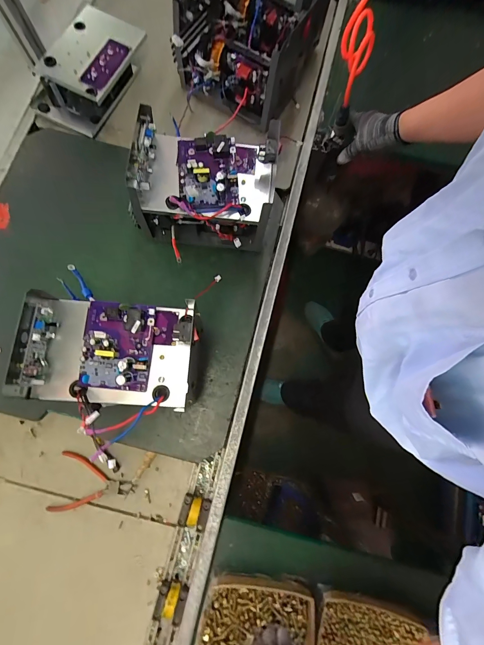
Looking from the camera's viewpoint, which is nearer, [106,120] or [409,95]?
[106,120]

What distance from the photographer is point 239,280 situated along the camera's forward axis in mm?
654

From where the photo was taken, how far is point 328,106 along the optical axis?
765 millimetres

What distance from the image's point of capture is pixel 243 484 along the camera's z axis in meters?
1.213

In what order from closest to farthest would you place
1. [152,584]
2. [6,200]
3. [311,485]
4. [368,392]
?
[368,392], [152,584], [6,200], [311,485]

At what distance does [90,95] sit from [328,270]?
105.1 centimetres

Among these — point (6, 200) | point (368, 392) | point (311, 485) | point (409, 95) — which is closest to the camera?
point (368, 392)

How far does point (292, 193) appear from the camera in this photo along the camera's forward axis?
687 mm

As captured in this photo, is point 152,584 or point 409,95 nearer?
point 152,584

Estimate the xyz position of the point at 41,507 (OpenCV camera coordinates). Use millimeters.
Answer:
(-391, 361, 610)

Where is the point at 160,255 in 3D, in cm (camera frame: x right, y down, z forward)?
(-17.0, -13.9, 64.0)

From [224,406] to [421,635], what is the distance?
0.456 meters

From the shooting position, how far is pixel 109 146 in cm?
69.5

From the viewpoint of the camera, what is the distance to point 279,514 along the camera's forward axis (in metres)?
1.161

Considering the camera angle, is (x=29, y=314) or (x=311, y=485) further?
(x=311, y=485)

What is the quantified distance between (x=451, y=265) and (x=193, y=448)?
0.483 meters

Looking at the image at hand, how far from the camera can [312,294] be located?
4.609 ft

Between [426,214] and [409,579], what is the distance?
23.60 inches

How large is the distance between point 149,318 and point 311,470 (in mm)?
1065

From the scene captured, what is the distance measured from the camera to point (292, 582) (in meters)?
0.526

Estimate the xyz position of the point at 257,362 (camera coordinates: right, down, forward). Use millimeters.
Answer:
(30, 79, 610)

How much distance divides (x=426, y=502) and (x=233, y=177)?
1245mm

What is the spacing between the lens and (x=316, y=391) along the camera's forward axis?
1151mm
